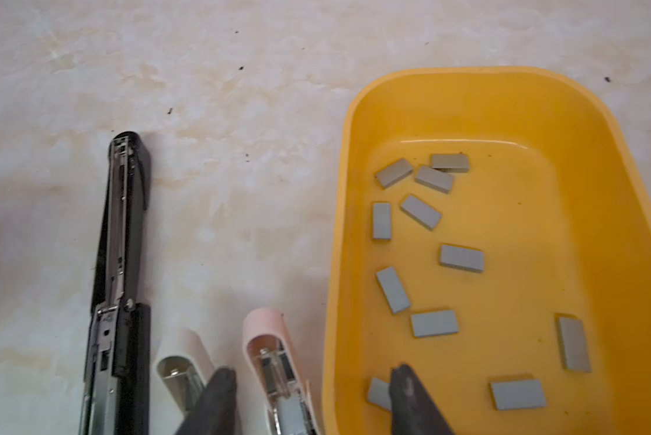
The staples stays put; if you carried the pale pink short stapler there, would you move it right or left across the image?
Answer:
right
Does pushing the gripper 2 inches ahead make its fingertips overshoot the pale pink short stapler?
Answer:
No
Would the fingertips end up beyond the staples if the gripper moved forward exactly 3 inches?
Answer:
No
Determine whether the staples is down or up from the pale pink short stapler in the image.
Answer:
up
